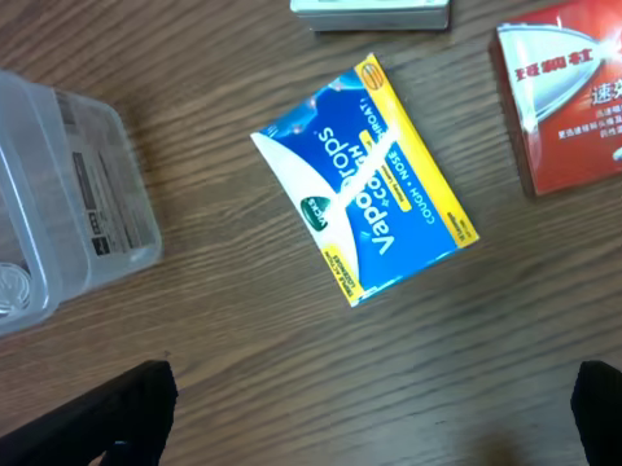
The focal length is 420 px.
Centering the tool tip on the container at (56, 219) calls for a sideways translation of 0.147 meters left.
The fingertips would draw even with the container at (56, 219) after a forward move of 0.107 meters.
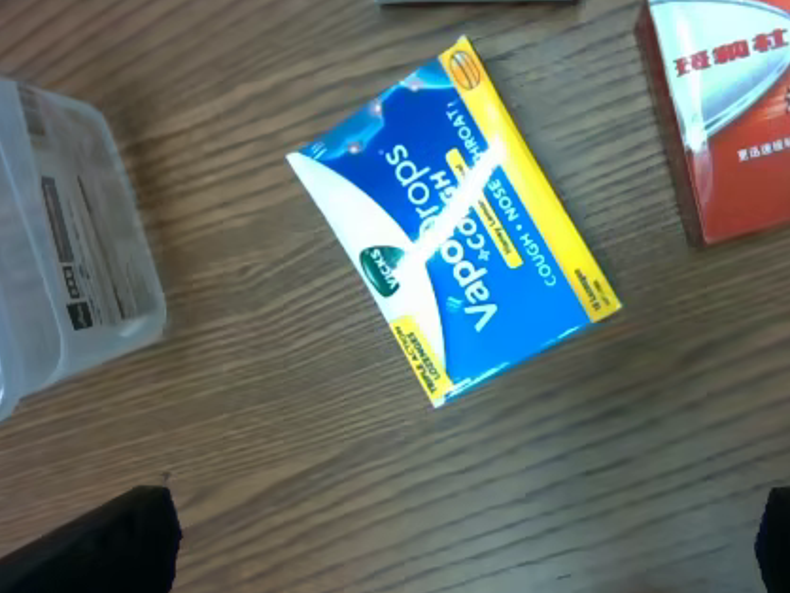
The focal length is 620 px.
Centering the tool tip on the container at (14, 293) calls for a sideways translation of 0.141 meters left.
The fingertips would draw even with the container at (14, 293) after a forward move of 0.102 meters.
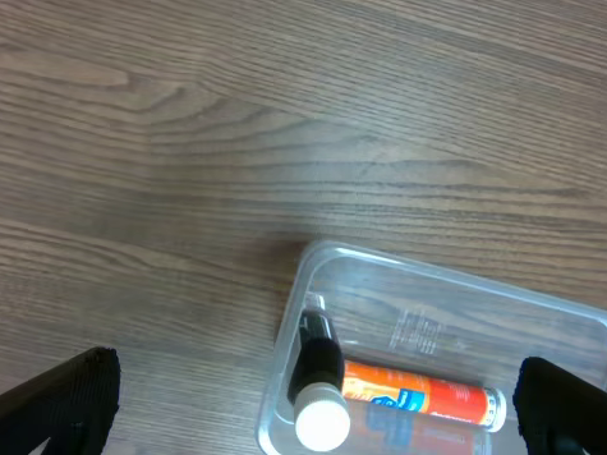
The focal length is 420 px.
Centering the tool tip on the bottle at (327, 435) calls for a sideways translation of 0.007 meters right.
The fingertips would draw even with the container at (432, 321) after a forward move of 0.205 meters.
